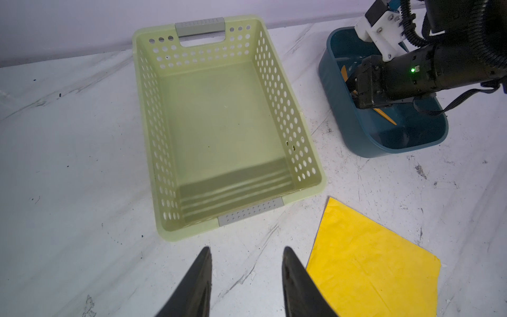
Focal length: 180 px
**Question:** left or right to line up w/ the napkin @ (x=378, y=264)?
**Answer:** right

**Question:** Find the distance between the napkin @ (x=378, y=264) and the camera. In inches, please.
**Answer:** approximately 11.0 inches

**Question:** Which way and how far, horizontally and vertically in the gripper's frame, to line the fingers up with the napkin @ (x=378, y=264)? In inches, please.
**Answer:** right 8.1 inches, down 7.0 inches

